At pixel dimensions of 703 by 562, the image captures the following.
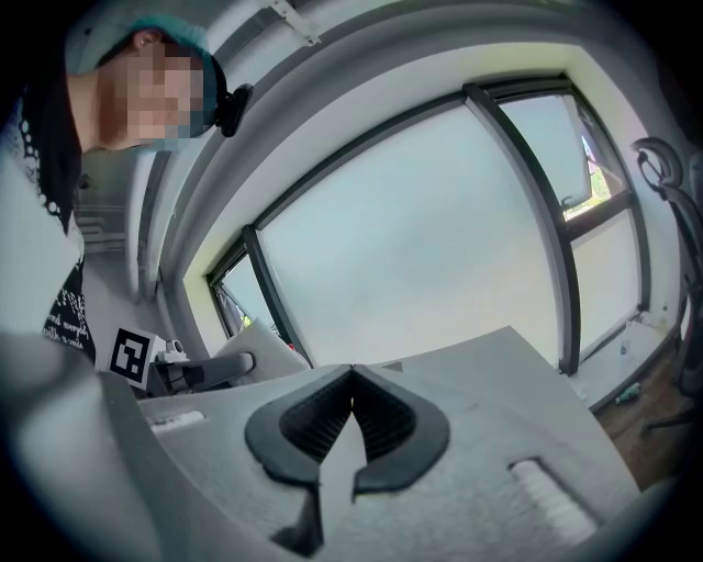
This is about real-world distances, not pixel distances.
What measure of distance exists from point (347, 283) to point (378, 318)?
0.874 ft

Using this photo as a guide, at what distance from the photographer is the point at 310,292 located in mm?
1061

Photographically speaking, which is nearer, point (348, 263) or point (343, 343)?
point (348, 263)

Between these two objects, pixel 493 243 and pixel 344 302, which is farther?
pixel 344 302

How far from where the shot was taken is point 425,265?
78.3 cm

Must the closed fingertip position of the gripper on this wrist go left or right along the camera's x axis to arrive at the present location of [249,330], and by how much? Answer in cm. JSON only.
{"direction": "left", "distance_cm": 13.3}

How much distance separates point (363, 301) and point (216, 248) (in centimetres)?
124.2

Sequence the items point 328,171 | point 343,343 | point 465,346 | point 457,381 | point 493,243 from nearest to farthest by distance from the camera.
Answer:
point 457,381 < point 465,346 < point 493,243 < point 328,171 < point 343,343

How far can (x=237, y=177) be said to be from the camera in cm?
70.3

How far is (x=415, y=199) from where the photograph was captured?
750 mm

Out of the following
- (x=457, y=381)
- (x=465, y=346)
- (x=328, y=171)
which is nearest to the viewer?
(x=457, y=381)

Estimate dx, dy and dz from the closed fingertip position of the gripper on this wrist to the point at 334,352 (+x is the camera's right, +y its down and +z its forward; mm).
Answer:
(-122, 434, 963)

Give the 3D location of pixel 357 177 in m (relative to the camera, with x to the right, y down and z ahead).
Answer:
(0.022, -0.579, 0.835)

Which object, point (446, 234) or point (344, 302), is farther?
point (344, 302)

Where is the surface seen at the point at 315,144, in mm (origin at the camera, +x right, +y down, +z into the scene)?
(-185, -673, 670)

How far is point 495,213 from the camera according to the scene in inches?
24.29

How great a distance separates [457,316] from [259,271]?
1253 mm

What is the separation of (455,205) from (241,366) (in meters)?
0.937

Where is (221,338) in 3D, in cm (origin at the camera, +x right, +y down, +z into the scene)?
(-133.6, 58.1, 137.1)

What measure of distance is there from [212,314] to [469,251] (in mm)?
2157

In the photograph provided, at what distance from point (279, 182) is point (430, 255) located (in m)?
0.918

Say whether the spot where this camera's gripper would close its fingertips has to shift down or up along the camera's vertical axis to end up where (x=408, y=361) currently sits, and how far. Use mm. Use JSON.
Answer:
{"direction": "down", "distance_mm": 216}

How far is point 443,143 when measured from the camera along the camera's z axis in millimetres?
643

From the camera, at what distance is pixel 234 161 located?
0.703 metres

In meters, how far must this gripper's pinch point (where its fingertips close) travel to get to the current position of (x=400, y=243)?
0.787

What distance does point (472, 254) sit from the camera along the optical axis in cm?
69.2

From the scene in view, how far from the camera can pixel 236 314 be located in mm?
1578
